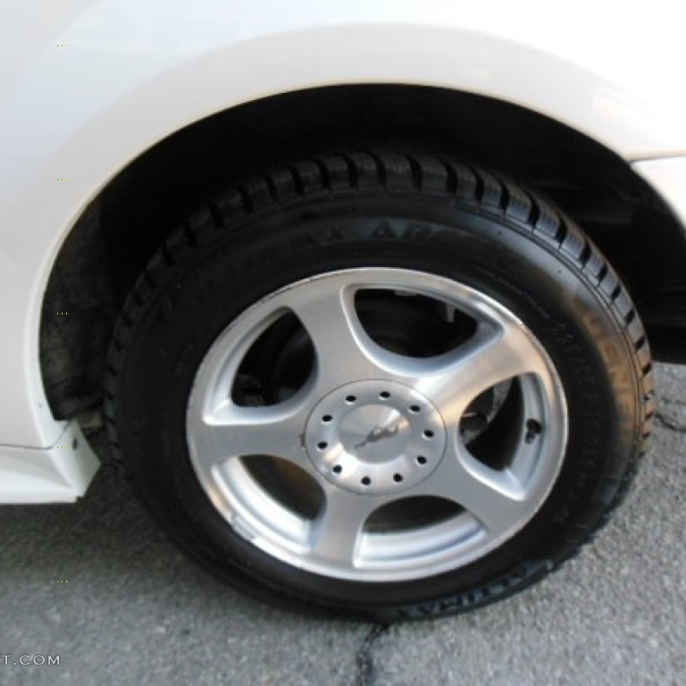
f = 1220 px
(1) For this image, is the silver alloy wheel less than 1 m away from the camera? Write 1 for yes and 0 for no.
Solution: 0
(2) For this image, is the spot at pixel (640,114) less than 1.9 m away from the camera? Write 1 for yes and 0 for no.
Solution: 1
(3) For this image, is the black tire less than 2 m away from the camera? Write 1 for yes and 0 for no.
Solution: 1
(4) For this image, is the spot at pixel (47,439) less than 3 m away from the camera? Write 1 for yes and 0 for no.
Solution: 1
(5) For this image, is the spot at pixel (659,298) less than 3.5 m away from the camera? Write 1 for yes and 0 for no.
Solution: 1
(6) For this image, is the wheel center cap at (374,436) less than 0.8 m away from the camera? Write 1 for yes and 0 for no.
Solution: 0
